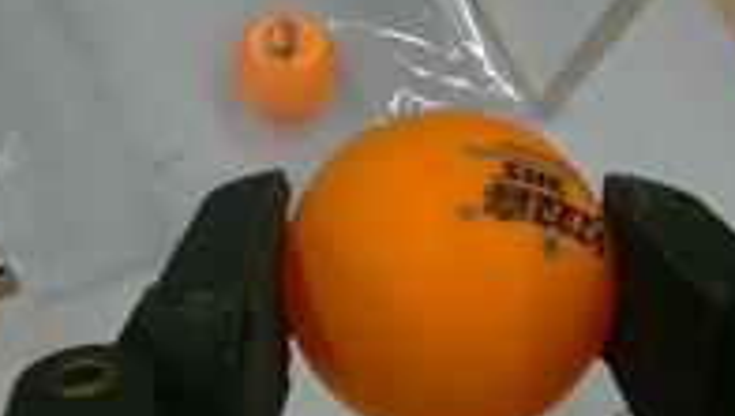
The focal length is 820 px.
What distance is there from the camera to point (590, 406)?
309 mm

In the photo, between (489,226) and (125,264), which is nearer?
(489,226)

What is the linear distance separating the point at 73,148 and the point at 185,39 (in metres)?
0.063

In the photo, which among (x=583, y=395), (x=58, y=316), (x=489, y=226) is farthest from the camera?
(x=583, y=395)

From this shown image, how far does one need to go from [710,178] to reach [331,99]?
166 mm

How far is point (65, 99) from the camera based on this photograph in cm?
31.3

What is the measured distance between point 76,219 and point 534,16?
0.686 feet

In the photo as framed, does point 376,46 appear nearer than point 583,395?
No

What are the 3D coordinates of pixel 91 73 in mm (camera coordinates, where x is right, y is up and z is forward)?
(-107, 53, 318)

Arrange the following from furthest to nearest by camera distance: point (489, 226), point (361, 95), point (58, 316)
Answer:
point (361, 95)
point (58, 316)
point (489, 226)

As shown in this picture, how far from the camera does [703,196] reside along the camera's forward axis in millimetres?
346

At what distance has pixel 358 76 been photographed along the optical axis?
0.337m

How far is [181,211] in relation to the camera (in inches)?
12.11

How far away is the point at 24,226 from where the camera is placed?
0.296 meters

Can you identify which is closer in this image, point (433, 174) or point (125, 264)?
point (433, 174)

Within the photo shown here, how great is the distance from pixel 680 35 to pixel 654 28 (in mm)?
13

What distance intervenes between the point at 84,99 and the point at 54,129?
16 mm

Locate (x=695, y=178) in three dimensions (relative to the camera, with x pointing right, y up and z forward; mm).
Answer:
(141, 13, 348)

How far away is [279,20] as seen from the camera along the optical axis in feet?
0.987

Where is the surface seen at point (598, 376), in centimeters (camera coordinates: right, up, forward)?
(8.9, -6.5, 31.3)

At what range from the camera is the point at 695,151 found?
352mm

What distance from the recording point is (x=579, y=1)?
0.366 meters

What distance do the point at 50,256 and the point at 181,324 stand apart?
0.252m
